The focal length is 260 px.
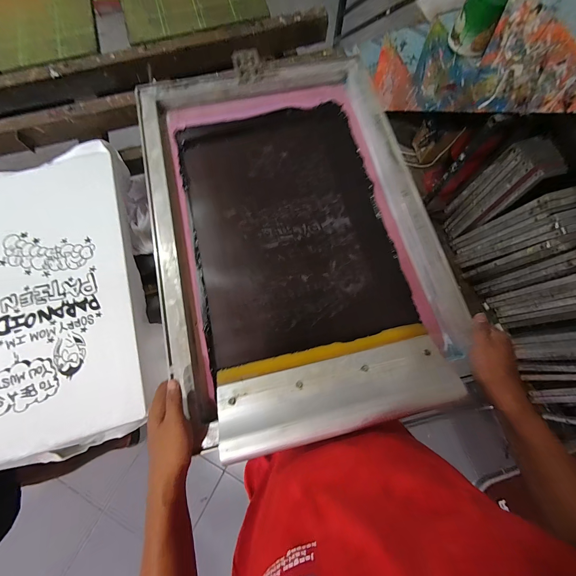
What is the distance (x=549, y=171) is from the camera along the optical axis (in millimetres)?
1059

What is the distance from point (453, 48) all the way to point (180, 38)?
3.046 ft

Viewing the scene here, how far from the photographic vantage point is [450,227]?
55.33 inches

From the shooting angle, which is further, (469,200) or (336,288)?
(469,200)

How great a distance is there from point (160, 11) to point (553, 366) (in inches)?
71.42

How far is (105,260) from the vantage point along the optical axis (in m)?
0.553

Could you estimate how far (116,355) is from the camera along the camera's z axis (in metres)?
0.506

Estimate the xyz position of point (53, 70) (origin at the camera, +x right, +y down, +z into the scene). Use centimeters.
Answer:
(-55.5, -51.3, 62.6)

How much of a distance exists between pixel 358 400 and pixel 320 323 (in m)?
0.127

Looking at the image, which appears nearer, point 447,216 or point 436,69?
point 436,69

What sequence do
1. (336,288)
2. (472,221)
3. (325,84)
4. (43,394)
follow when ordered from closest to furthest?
(336,288), (43,394), (325,84), (472,221)

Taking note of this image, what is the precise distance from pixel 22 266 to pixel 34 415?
29.8 centimetres

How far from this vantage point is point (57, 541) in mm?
1331

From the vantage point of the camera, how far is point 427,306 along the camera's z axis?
44.4cm

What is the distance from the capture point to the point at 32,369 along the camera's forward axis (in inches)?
19.52

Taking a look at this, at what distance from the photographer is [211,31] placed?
666 millimetres

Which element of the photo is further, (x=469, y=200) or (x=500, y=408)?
(x=469, y=200)

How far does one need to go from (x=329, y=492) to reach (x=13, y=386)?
1.939 ft

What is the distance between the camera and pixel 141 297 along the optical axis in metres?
0.592

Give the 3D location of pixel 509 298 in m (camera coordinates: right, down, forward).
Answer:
(1.010, 0.049, 1.207)

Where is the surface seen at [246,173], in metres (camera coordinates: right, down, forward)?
(-0.079, -0.220, 0.510)

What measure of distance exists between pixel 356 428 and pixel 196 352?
0.835 ft

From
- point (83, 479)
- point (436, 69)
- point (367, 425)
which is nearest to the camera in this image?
point (367, 425)
